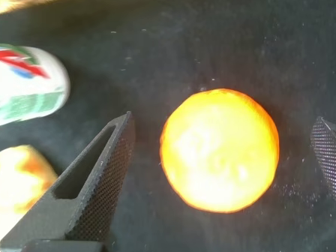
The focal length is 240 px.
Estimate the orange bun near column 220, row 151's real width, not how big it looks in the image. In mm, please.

Close to 65 mm.

